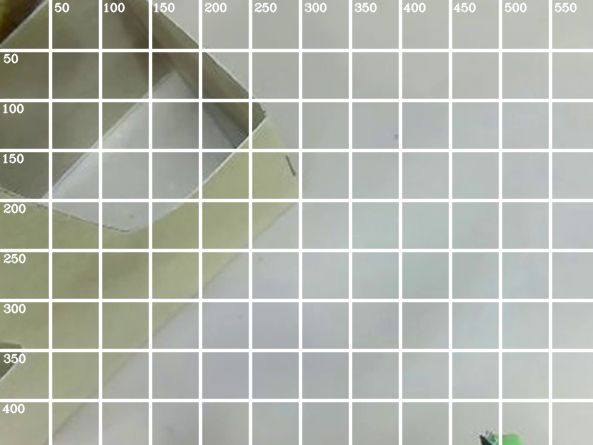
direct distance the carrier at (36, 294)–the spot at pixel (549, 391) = 0.19 m
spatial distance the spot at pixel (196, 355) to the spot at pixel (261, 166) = 0.09 m
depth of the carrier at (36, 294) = 0.15 m
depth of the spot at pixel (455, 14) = 0.26 m
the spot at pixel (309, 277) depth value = 0.24 m
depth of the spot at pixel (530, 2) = 0.25 m
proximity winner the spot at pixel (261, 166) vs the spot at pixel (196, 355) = The spot at pixel (261, 166)
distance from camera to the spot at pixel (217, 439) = 0.24 m
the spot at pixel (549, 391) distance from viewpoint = 0.22 m
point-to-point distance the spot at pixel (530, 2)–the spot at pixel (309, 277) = 0.16 m
